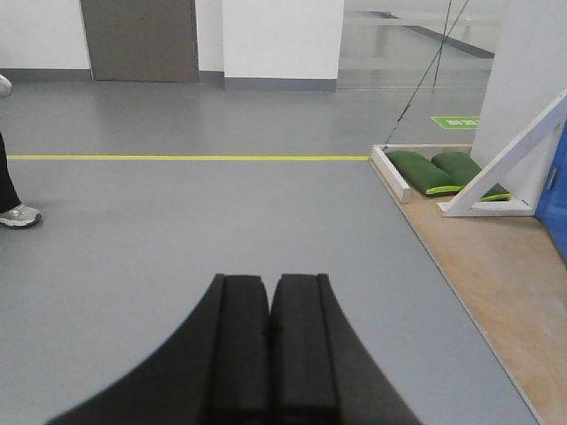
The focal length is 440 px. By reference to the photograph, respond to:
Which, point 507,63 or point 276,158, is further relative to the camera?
point 276,158

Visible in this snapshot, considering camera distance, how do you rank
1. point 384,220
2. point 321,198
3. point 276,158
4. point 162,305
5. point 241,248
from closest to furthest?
point 162,305
point 241,248
point 384,220
point 321,198
point 276,158

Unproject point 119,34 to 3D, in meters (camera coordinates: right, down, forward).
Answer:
(-1.265, -1.312, 3.645)

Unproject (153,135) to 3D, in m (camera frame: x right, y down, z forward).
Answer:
(-0.732, -0.361, 2.709)

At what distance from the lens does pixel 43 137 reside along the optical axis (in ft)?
8.63

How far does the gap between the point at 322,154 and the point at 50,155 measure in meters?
1.50

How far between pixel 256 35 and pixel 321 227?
2192mm

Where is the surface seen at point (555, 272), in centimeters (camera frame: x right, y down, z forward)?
(99.3, 27.7, 154.9)

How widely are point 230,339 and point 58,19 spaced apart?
13.481ft

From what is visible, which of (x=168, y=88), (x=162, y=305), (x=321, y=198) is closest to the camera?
(x=162, y=305)

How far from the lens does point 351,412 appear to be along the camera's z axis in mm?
87

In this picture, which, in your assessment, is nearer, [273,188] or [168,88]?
[273,188]

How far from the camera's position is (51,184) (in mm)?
2096

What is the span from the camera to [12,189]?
1.79m

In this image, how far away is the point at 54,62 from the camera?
12.158 ft

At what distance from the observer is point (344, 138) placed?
2714mm

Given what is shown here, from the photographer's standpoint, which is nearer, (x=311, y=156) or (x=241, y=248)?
(x=241, y=248)

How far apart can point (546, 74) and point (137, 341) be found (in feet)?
5.98

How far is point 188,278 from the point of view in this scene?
1.50 metres

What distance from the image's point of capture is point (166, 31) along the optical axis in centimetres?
364.6

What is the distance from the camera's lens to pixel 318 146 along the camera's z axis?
8.532ft

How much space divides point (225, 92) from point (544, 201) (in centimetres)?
247.2

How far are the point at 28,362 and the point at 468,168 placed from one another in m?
1.95
